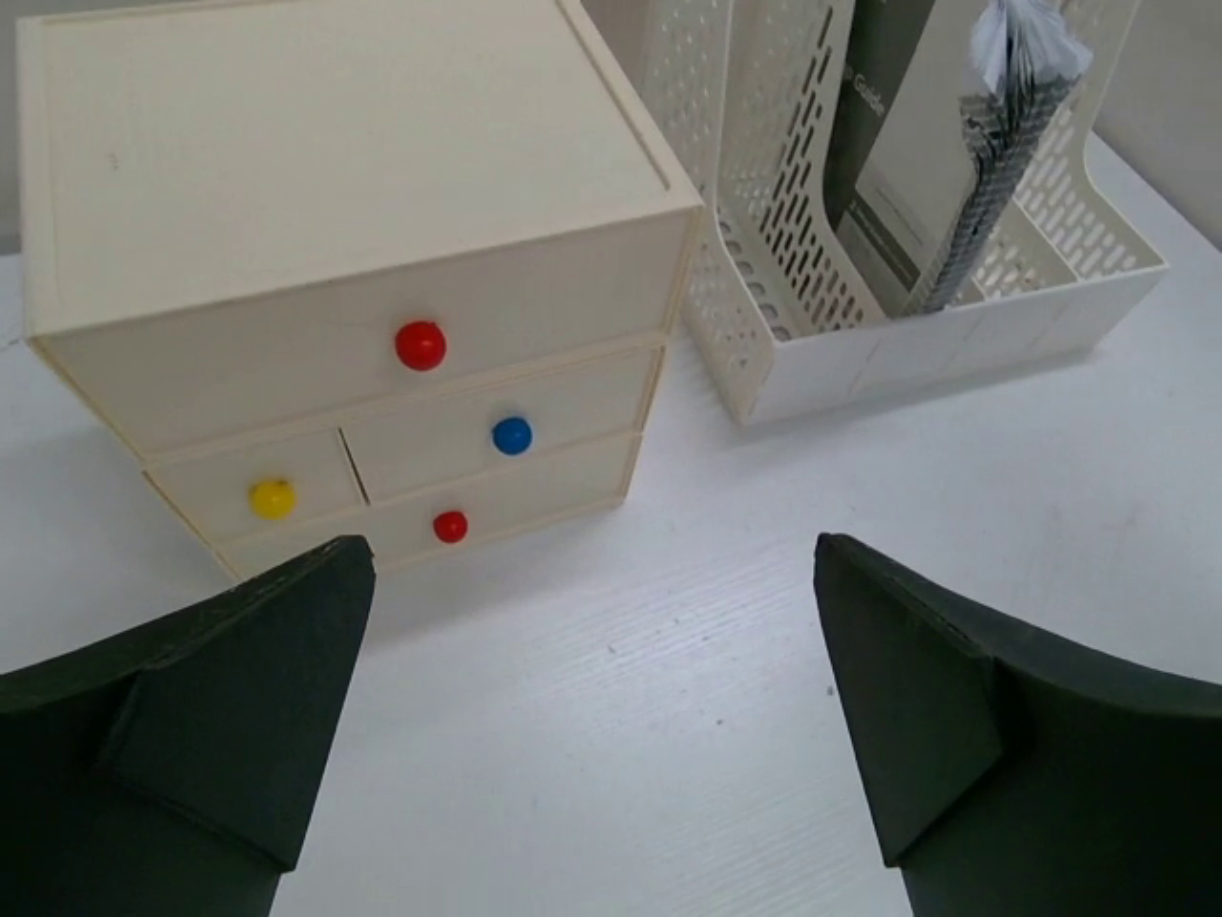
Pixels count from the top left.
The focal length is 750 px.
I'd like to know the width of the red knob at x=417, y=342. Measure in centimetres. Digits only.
1.8

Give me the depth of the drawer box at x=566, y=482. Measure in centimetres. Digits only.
43.2

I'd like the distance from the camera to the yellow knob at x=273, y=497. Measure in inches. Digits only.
12.8

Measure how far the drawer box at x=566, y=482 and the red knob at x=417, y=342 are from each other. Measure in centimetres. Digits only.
17.1

